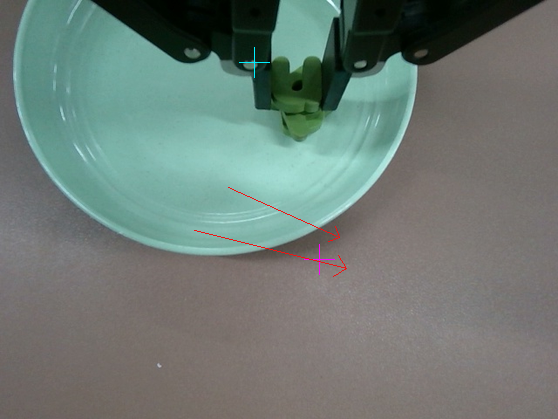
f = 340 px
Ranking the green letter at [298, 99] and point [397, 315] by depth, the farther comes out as point [397, 315].
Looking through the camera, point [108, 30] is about 19.1 cm away.
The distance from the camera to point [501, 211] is 18.7 cm.
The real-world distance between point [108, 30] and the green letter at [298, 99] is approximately 12.4 cm.
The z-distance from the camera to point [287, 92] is 15.2 cm.
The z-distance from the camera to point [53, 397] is 16.7 cm.
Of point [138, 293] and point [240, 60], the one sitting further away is point [138, 293].
